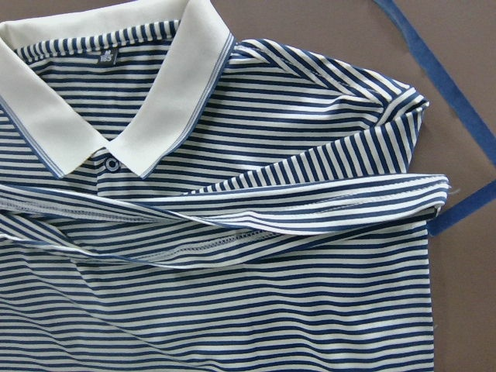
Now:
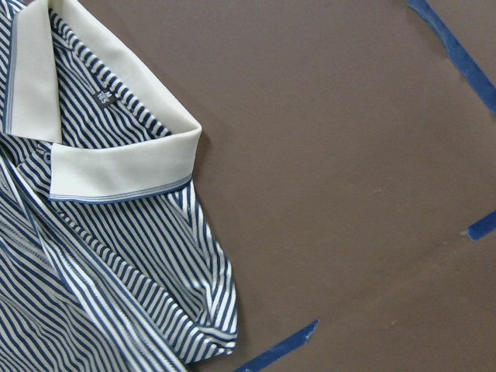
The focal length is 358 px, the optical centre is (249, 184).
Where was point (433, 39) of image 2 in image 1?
[395, 33]
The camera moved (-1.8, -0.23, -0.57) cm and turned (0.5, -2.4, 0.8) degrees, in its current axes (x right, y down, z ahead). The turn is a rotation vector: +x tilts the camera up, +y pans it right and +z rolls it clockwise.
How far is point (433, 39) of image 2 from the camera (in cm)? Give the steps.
In image 1: (395, 33)
Lens distortion: small
Without the rotation = (395, 33) rotated by (-0.5, 2.4, -0.8) degrees = (410, 32)
Shift in x = 410 - 433 = -23 px
Pixels from centre = 410 - 249 = 161 px
Depth = (focal length * move right - pixels from centre * move ahead) / shift = (358 * (-1.8) - 161 * (-0.57)) / (-23) = (-644.4 - (-91.77)) / (-23) = -552.63 / (-23) = 24.0 cm
